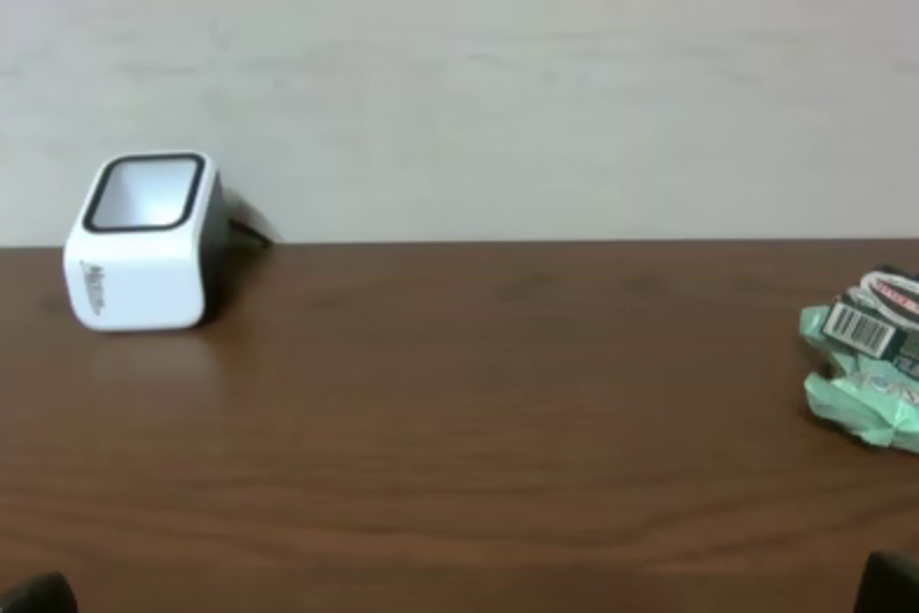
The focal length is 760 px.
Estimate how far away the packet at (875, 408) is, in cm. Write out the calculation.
Physical size: about 3.9 cm
Edges: (857, 435), (901, 374)
Size in the image = sqrt((901 - 857)^2 + (435 - 374)^2) = 75 px
Depth = focal length * physical size / size in the image = 760 * 3.9 / 75 = 39.5 cm
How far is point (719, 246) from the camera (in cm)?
60.1
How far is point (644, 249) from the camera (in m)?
0.599
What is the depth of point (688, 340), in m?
0.481
